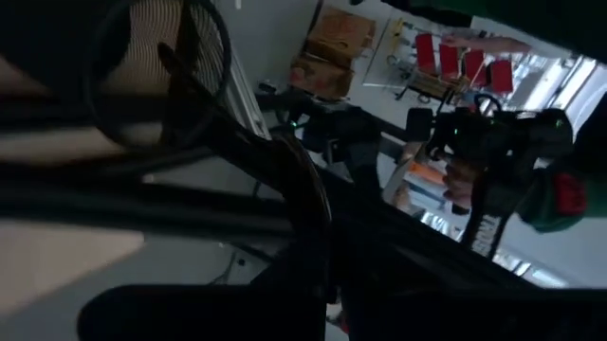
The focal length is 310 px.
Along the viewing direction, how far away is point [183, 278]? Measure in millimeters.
2249 mm
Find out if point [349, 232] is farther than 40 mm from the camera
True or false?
true
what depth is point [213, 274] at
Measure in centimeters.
271.3 cm
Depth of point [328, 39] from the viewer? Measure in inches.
113.4 in
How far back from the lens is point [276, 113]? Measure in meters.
0.468 m
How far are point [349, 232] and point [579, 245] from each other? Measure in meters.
3.059 m
